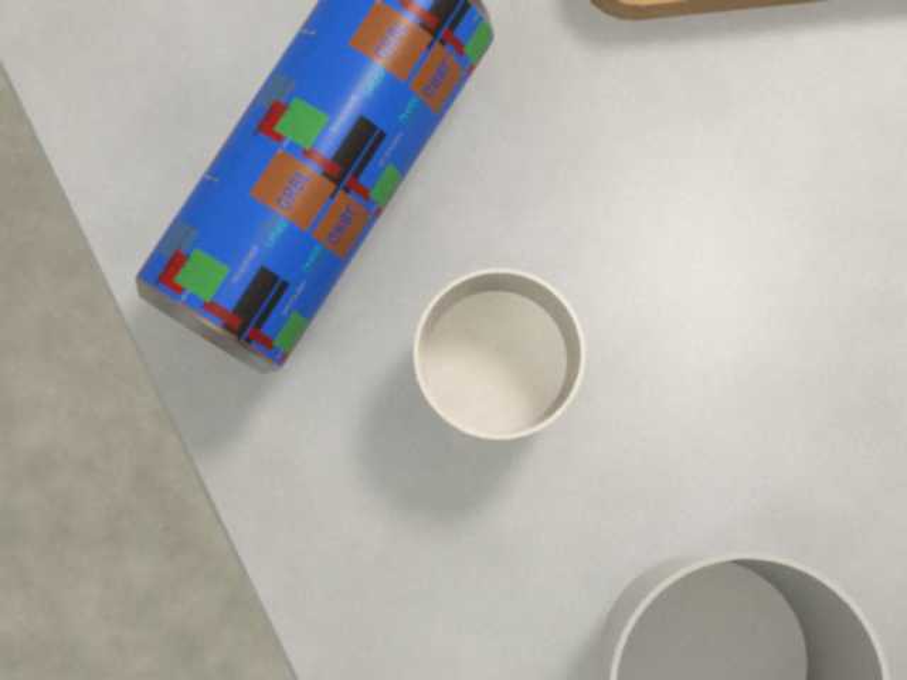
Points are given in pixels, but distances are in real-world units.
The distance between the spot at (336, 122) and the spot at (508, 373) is 3.9 inches.
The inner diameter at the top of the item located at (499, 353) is 2.0 inches.
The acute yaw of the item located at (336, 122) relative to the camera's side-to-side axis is 58 degrees.
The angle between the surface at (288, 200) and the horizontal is 12 degrees.
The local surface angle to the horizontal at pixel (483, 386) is 0 degrees.
